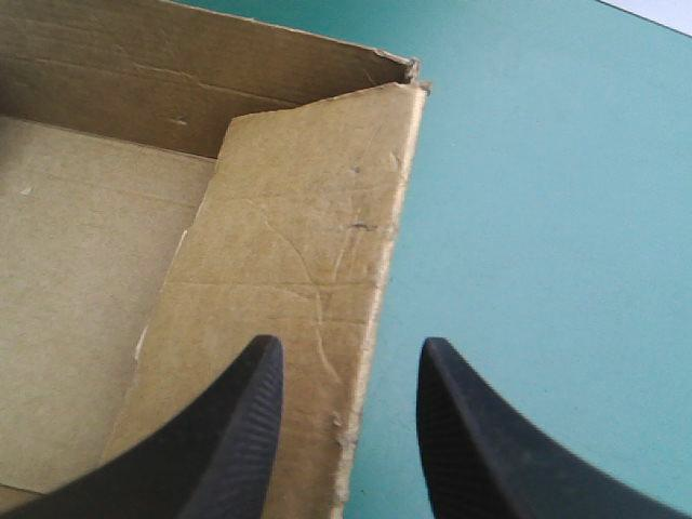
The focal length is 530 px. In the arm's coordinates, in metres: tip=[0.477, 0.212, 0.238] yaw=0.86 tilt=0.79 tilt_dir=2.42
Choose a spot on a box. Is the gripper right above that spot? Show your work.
Box: at (205, 164)
Going straight down, the gripper lands at: (340, 428)
Error right in the image ≈ -0.076 m
Error up in the image ≈ 0.131 m
Image right, in the arm's axes = (cos(yaw), sin(yaw)) = (cos(0.86), sin(0.86)) = (0.652, 0.758)
Image up, in the arm's axes = (-sin(yaw), cos(yaw)) = (-0.758, 0.652)
Move = error right · image right + error up · image up = -0.076 · (0.652, 0.758) + 0.131 · (-0.758, 0.652) = (-0.149, 0.028) m
New position = tip + move = (0.477, 0.212) + (-0.149, 0.028) = (0.328, 0.240) m
Length of the move = √((-0.149)² + 0.028²) = 0.152 m
Lined up (within 0.02 m)? 0.152 ≥ 0.02, so no
